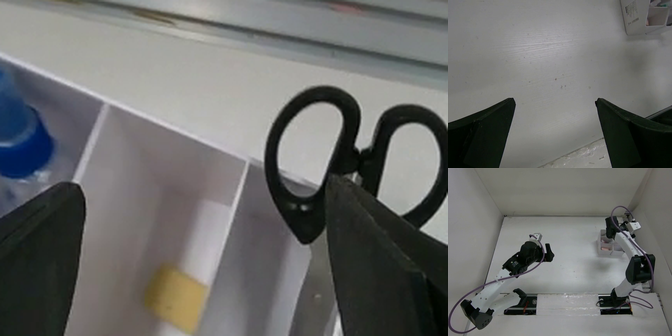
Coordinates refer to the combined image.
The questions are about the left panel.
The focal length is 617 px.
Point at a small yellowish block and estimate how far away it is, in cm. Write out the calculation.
Location: (177, 294)
Endpoints: (164, 321), (188, 276)
Span in pixels = sqrt((188 - 164)^2 + (321 - 276)^2) = 51 px
Actual span: about 2.3 cm
Depth = focal length * actual span / span in pixels = 617 * 2.3 / 51 = 27.8 cm
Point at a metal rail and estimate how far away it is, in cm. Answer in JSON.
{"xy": [347, 33], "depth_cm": 35.6}
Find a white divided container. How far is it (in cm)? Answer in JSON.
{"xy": [95, 132], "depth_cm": 20.8}
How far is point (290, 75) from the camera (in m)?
0.33
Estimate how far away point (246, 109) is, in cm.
32.9
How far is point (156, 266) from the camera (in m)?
0.29
